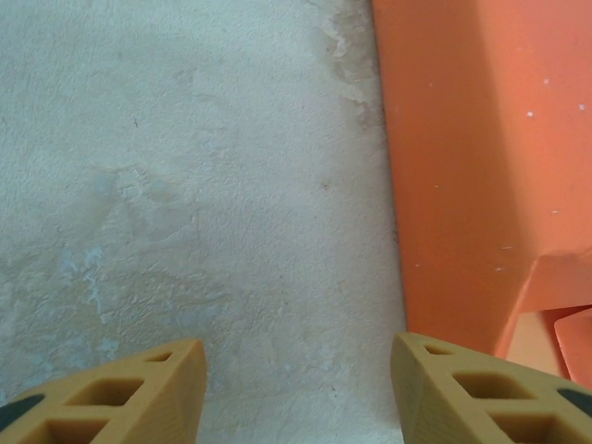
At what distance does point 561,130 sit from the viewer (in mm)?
124

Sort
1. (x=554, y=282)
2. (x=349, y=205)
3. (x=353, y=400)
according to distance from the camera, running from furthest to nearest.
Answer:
(x=349, y=205)
(x=353, y=400)
(x=554, y=282)

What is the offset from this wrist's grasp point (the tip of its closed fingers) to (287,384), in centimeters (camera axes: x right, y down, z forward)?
(-0.3, 2.9, 4.5)

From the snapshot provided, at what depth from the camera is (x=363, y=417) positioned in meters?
0.145

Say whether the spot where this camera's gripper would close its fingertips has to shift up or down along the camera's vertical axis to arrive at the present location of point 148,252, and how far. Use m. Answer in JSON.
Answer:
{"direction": "up", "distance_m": 0.022}

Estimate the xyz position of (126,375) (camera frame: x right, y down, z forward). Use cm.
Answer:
(-3.3, 3.1, 7.2)

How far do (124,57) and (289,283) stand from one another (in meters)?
0.122

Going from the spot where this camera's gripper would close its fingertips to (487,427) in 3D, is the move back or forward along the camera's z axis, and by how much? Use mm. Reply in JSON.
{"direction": "back", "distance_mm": 40}

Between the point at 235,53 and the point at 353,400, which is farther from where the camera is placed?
the point at 235,53

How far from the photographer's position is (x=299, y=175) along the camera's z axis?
168mm

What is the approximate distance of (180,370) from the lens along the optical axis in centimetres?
7.7

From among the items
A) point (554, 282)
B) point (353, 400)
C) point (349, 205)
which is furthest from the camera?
point (349, 205)

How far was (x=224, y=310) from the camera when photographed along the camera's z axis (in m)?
0.139

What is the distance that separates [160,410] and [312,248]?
0.101 meters

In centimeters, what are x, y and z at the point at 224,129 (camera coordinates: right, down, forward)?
(-3.1, -4.0, 16.2)

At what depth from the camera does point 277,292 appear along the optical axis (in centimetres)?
14.8

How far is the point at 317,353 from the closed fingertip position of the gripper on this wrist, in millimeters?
57

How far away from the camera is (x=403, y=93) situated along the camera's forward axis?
0.175m

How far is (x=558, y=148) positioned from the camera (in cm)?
12.1

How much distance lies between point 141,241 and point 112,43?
90mm

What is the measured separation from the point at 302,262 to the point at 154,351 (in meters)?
0.082

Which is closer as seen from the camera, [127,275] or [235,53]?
[127,275]

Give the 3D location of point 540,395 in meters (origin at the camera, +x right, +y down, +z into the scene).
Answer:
(0.043, 0.030, 0.061)

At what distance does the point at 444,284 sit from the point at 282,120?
0.337 ft

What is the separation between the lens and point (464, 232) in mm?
129

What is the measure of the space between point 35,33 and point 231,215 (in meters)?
0.110
